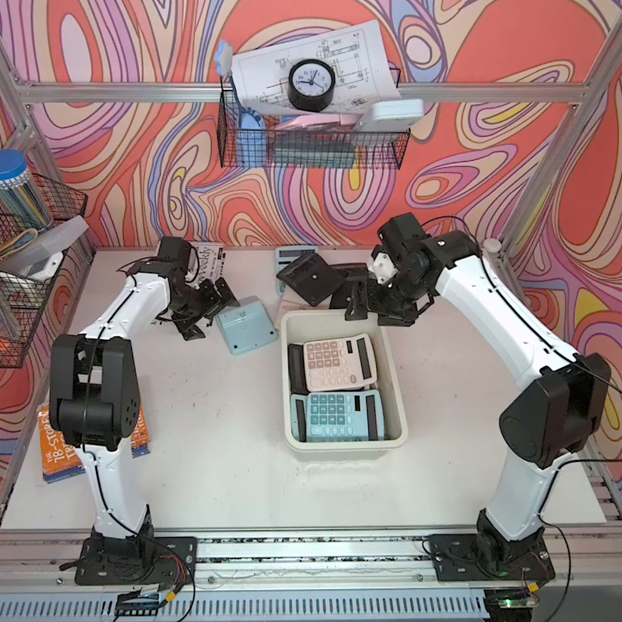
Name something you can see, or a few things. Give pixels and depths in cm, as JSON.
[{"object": "blue lid pencil jar", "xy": [7, 171], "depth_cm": 70.3}, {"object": "white box in side basket", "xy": [40, 259], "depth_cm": 73.6}, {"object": "white paper drawing sheet", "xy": [346, 69], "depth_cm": 84.6}, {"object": "black round clock", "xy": [312, 82], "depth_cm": 80.1}, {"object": "white device in basket", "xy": [390, 114], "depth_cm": 71.9}, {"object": "black wire back basket", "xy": [246, 141], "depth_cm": 80.9}]
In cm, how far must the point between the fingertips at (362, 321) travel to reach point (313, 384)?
17.1
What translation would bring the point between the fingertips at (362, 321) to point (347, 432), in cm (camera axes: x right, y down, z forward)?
-3.1, 20.9, -1.4
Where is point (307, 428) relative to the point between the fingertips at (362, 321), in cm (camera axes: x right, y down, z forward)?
-10.6, 20.6, 0.0
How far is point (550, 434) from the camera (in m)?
0.49
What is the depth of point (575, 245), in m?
0.98
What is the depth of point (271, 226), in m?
1.22
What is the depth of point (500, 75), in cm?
91.5
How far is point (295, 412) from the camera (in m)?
0.86
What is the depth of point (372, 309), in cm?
73.6
